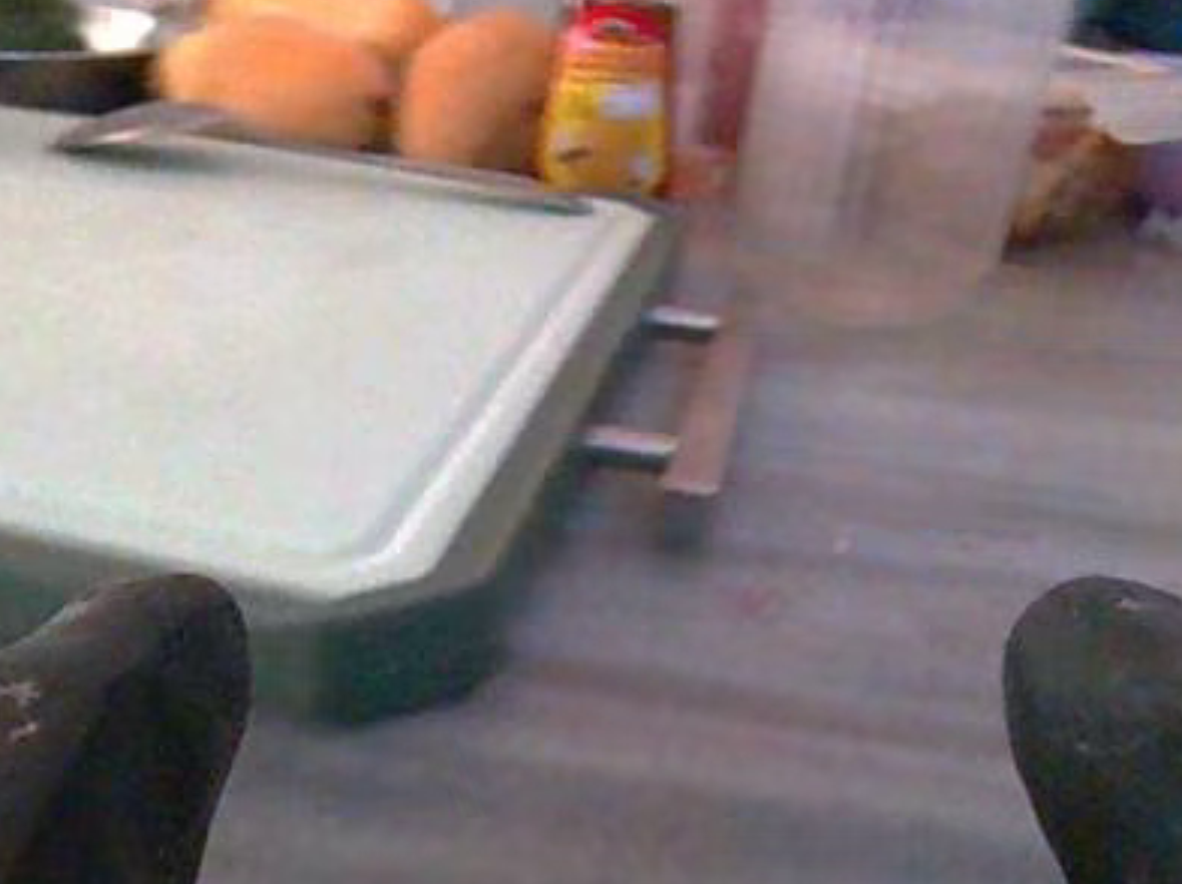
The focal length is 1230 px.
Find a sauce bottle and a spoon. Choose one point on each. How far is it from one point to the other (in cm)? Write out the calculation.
Sauce bottle: pixel (609, 109), depth: about 42.9 cm
Spoon: pixel (154, 118), depth: about 41.9 cm
Offset in the image plane: about 15.6 cm
Depth offset = 42.9 - 41.9 = 1.0 cm
Total distance = sqrt(offset in the image plane^2 + depth offset^2) = sqrt(15.6^2 + 1.0^2) = 15.6 cm
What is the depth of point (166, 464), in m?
0.215
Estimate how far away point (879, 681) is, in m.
0.215
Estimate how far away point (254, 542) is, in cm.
19.6
